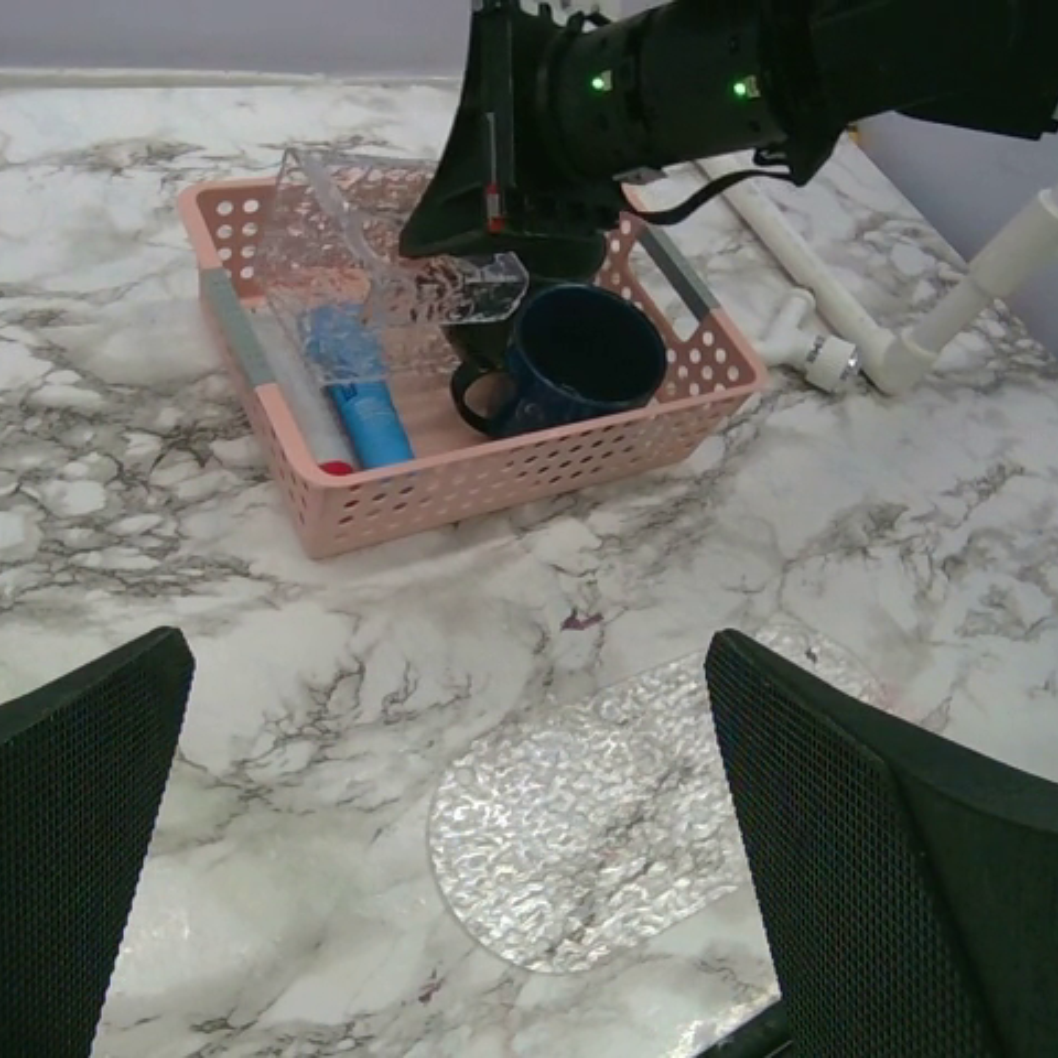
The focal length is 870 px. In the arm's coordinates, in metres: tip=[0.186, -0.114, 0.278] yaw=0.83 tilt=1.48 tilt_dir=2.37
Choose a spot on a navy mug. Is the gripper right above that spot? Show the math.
Navy mug: at (578, 353)
Spot straight below the gripper: (299, 932)
Gap right in the image ≈ 0.125 m
Gap up in the image ≈ 0.321 m
Image right, in the arm's axes = (cos(yaw), sin(yaw)) = (cos(0.83), sin(0.83)) = (0.675, 0.738)
Image up, in the arm's axes = (-sin(yaw), cos(yaw)) = (-0.738, 0.675)
Move = gap right × image right + gap up × image up = 0.125 × (0.675, 0.738) + 0.321 × (-0.738, 0.675) = (-0.153, 0.309) m
Target = tip + move = (0.186, -0.114) + (-0.153, 0.309) = (0.033, 0.195) m
Length of the move = √((-0.153)² + 0.309²) = 0.345 m
Lined up (within 0.02 m)? 0.345 ≥ 0.02, so no
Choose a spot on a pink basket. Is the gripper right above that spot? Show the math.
Pink basket: at (501, 472)
Spot straight below the gripper: (299, 932)
Gap right in the image ≈ 0.076 m
Gap up in the image ≈ 0.222 m
Image right, in the arm's axes = (cos(yaw), sin(yaw)) = (cos(0.83), sin(0.83)) = (0.675, 0.738)
Image up, in the arm's axes = (-sin(yaw), cos(yaw)) = (-0.738, 0.675)
Move = gap right × image right + gap up × image up = 0.076 × (0.675, 0.738) + 0.222 × (-0.738, 0.675) = (-0.113, 0.206) m
Target = tip + move = (0.186, -0.114) + (-0.113, 0.206) = (0.073, 0.092) m
Length of the move = √((-0.113)² + 0.206²) = 0.235 m
Lined up (within 0.02 m)? 0.235 ≥ 0.02, so no
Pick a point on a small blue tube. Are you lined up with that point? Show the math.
Small blue tube: at (358, 402)
Spot straight below the gripper: (299, 932)
Gap right in the image ≈ -0.001 m
Gap up in the image ≈ 0.273 m
Image right, in the arm's axes = (cos(yaw), sin(yaw)) = (cos(0.83), sin(0.83)) = (0.675, 0.738)
Image up, in the arm's axes = (-sin(yaw), cos(yaw)) = (-0.738, 0.675)
Move = gap right × image right + gap up × image up = -0.001 × (0.675, 0.738) + 0.273 × (-0.738, 0.675) = (-0.202, 0.184) m
Target = tip + move = (0.186, -0.114) + (-0.202, 0.184) = (-0.016, 0.070) m
Length of the move = √((-0.202)² + 0.184²) = 0.273 m
Lined up (within 0.02 m)? 0.273 ≥ 0.02, so no
